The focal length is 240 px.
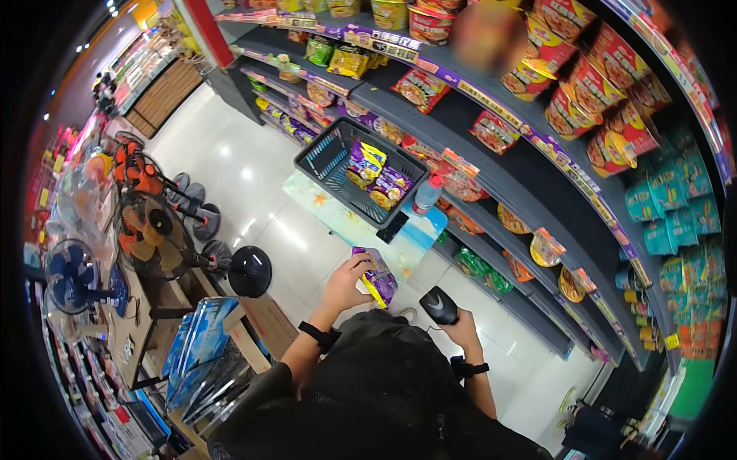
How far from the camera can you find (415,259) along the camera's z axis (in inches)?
40.02

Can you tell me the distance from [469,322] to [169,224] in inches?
40.35

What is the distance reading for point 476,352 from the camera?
0.488m

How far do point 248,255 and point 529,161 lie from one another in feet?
6.130

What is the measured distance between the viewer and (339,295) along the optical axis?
0.487 meters

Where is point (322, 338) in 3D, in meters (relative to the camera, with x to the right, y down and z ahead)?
(-0.130, 0.214, 0.456)

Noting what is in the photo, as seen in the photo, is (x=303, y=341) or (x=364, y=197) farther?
(x=364, y=197)

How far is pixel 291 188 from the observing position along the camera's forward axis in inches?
42.83

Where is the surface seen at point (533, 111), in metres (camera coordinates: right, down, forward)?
(0.354, -0.297, 0.412)

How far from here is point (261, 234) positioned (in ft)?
5.422

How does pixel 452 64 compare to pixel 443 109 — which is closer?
pixel 452 64

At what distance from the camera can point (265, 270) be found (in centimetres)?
144.8

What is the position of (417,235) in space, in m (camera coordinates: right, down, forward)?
(0.154, -0.010, 1.056)

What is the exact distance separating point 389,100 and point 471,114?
289 mm

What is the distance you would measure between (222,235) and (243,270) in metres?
0.337

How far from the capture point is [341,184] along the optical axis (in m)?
1.096

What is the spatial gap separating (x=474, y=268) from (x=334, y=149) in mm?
973

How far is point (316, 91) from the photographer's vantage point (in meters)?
0.936

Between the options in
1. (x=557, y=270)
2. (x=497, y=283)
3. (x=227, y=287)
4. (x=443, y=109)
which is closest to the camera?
(x=443, y=109)

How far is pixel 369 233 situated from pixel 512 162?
2.146ft

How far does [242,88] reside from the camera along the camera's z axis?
1.292 meters

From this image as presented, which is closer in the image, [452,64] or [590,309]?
[452,64]

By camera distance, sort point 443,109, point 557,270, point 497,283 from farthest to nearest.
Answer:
1. point 497,283
2. point 557,270
3. point 443,109
